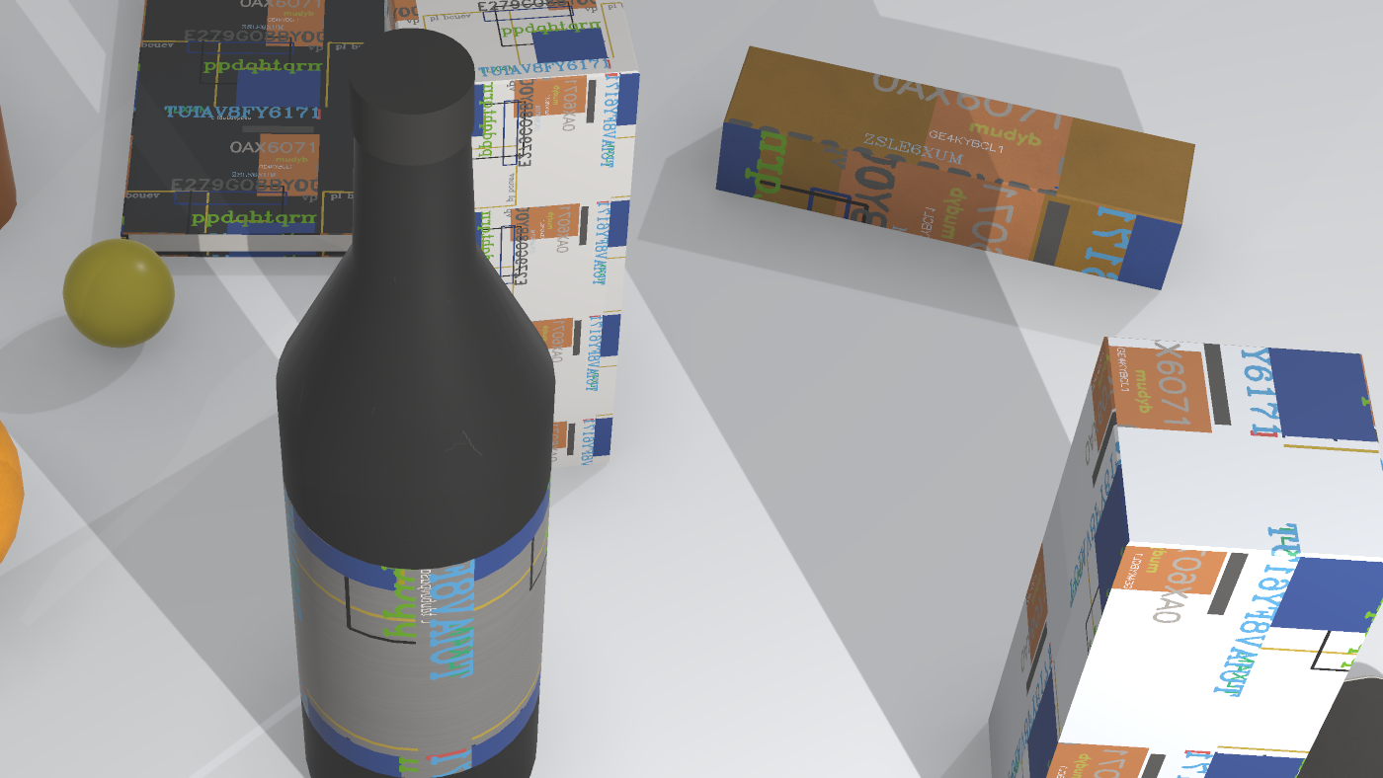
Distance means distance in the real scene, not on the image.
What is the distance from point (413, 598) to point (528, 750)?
0.405 feet

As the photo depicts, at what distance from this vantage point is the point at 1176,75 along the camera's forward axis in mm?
1073

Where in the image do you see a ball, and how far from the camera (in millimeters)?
(119, 293), 907 millimeters

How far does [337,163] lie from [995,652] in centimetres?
31.9

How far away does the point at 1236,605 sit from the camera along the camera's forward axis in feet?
2.233

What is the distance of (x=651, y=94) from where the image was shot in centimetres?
104.2

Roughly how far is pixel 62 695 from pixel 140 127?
25.3 centimetres

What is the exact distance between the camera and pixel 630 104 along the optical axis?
2.560 feet

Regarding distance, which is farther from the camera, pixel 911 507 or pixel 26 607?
pixel 911 507

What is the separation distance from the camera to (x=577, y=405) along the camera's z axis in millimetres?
889

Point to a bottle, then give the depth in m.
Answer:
(417,454), 0.667 m

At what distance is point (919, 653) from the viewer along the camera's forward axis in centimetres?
87.5

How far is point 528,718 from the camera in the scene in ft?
2.619

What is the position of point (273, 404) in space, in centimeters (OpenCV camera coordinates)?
(-15.2, 0.6, 92.4)

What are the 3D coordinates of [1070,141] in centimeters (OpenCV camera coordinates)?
(14.7, -9.6, 98.7)

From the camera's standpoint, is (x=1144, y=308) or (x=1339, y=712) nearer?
(x=1339, y=712)

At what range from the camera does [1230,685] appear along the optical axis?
2.330ft

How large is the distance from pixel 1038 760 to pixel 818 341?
24.5 cm

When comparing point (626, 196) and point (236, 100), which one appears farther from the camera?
point (236, 100)
